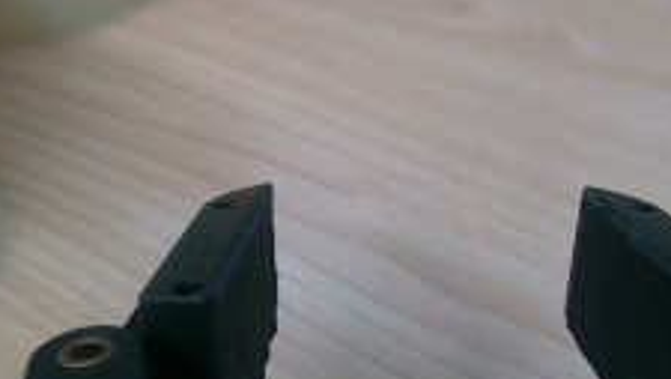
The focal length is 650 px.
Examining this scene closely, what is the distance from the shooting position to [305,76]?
9.15 inches

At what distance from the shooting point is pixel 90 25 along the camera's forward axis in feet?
0.809

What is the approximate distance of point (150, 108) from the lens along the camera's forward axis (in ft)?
0.741

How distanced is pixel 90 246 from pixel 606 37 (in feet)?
0.637

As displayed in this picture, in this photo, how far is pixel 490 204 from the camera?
0.662 ft

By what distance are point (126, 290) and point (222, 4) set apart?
4.71 inches

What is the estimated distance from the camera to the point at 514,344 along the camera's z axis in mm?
177

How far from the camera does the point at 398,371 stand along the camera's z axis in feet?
0.574

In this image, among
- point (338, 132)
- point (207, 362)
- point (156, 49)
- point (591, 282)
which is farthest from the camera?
point (156, 49)

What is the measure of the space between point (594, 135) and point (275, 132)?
0.107 metres

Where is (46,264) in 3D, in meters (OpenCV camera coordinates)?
(-0.086, 0.022, 0.196)

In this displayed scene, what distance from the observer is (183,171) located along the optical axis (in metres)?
0.212

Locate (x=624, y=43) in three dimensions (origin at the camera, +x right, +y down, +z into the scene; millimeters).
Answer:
(107, -54, 236)

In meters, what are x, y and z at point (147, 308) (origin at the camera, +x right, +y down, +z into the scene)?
(-0.020, 0.013, 0.068)

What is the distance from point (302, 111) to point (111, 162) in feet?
0.213

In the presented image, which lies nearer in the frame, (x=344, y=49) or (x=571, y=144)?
(x=571, y=144)

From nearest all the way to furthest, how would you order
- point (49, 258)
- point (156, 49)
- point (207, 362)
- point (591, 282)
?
point (207, 362), point (591, 282), point (49, 258), point (156, 49)

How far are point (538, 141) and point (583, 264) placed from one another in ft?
0.420

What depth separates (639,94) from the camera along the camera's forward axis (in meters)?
0.223

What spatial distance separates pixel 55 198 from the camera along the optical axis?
20.8cm

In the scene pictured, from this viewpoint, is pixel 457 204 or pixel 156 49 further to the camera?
pixel 156 49

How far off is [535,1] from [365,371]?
159 millimetres

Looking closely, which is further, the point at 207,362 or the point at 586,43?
the point at 586,43
